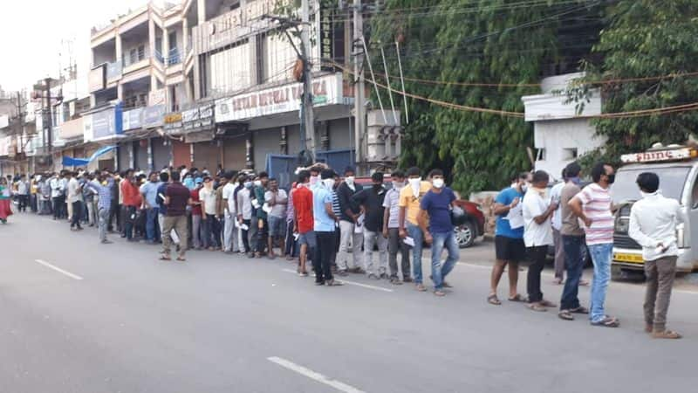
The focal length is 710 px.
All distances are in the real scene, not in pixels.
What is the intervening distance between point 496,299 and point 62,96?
52.5 m

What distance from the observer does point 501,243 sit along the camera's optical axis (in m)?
9.45

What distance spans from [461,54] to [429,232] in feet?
34.3

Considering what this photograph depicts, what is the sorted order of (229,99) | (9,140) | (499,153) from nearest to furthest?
(499,153)
(229,99)
(9,140)

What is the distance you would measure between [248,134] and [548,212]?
970 inches

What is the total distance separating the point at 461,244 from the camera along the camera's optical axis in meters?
16.5

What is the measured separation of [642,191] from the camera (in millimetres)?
7441

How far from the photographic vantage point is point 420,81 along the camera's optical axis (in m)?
21.3

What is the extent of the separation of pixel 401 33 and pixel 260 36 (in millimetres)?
9519

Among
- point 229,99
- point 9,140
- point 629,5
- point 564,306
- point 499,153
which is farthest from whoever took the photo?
point 9,140

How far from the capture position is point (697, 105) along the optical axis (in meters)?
14.2

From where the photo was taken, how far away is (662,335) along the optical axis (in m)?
7.32

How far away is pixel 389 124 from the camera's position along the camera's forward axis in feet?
70.5

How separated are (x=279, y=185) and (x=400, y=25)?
6090 millimetres

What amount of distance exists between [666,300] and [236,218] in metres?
10.3

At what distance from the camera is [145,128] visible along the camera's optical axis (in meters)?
39.4

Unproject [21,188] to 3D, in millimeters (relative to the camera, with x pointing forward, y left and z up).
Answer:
(32562, 15103, 382)

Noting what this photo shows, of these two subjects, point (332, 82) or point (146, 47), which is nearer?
point (332, 82)

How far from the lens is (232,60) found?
31266mm

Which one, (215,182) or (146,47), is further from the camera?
(146,47)

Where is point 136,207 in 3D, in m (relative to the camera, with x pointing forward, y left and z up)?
(18.52, 5.57, -0.29)

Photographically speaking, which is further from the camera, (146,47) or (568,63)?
(146,47)

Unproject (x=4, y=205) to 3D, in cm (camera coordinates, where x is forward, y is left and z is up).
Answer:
(2456, 1197, -32)
